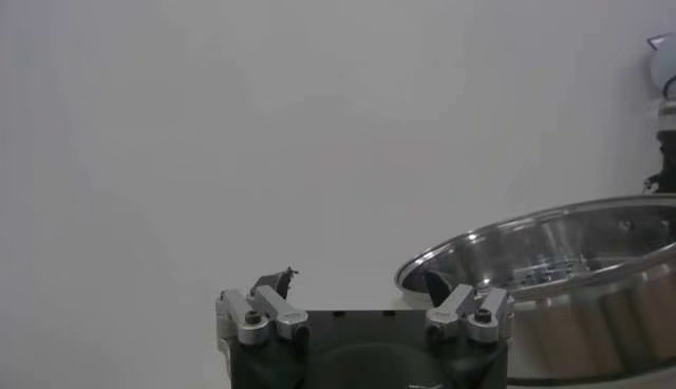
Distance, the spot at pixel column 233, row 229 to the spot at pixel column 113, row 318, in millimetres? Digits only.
266

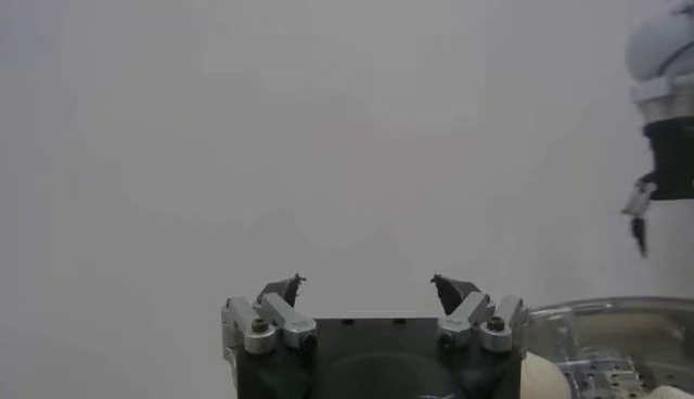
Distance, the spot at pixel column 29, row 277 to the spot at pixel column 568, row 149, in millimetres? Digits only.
1091

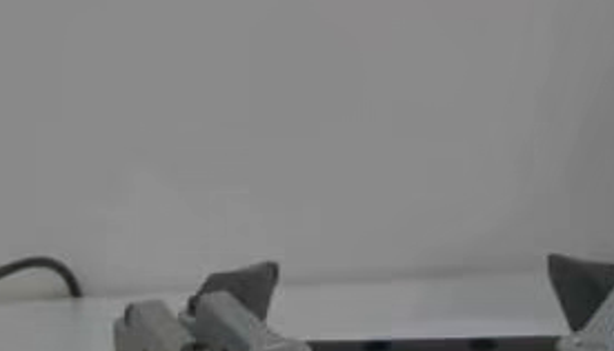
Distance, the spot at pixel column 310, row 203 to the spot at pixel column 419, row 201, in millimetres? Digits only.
87

